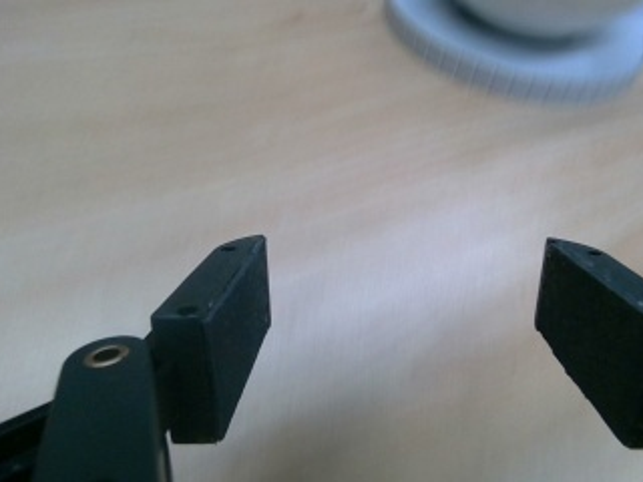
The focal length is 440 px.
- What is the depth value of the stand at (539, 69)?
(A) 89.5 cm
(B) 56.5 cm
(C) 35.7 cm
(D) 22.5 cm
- D
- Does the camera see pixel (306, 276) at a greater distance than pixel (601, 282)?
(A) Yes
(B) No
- A
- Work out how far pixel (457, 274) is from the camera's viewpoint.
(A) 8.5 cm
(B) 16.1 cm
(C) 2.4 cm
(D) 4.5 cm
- B
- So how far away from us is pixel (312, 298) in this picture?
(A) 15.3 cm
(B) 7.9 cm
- A
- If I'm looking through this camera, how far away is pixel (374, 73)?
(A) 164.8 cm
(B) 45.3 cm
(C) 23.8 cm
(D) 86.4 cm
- C
